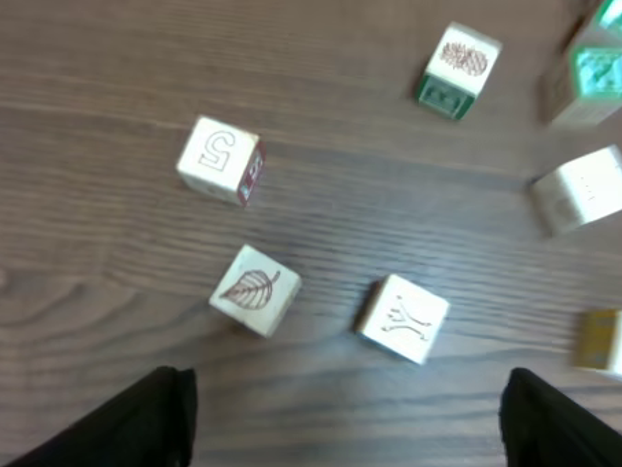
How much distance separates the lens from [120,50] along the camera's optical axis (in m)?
0.260

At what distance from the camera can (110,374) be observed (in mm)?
219

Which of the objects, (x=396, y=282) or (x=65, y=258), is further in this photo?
(x=65, y=258)

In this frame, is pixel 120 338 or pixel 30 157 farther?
pixel 30 157

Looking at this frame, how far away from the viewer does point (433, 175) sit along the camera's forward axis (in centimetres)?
24.1

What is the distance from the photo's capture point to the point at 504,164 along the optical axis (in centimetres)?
24.2

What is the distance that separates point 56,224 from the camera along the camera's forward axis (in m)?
0.237

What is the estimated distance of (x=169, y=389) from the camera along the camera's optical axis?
8.6 cm

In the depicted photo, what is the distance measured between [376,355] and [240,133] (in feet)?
0.413

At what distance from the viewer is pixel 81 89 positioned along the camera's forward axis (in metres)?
0.255

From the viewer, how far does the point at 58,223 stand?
23.7 cm

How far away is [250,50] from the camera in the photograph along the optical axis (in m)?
0.260

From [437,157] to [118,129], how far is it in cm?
17.5

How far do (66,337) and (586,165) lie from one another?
268 millimetres

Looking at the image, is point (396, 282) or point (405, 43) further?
point (405, 43)

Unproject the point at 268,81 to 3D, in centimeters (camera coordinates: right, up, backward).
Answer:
(-2.4, 8.6, -25.5)

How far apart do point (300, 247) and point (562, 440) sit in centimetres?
17.3

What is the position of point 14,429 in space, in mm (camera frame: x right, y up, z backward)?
(-139, -92, -214)

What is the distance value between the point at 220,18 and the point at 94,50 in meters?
0.074

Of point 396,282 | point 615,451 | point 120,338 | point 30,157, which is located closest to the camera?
point 615,451

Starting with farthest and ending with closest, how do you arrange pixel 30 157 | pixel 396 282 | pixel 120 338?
pixel 30 157
pixel 120 338
pixel 396 282

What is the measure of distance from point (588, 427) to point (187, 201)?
20.9 cm

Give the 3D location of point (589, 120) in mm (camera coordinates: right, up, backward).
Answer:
(157, 64, -242)
